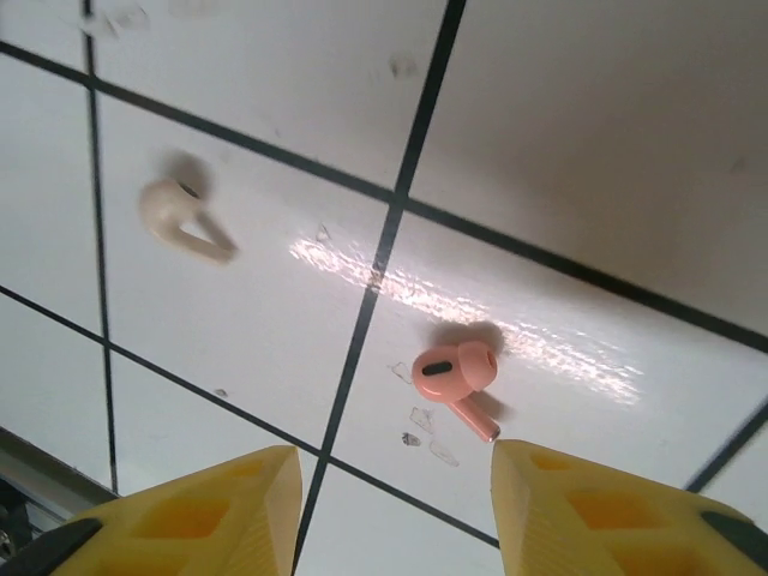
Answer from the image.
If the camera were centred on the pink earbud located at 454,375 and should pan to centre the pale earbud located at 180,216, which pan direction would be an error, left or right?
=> Right.
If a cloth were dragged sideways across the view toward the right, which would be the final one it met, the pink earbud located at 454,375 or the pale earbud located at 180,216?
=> The pink earbud.
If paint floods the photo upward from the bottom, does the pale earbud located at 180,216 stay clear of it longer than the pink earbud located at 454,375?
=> Yes.
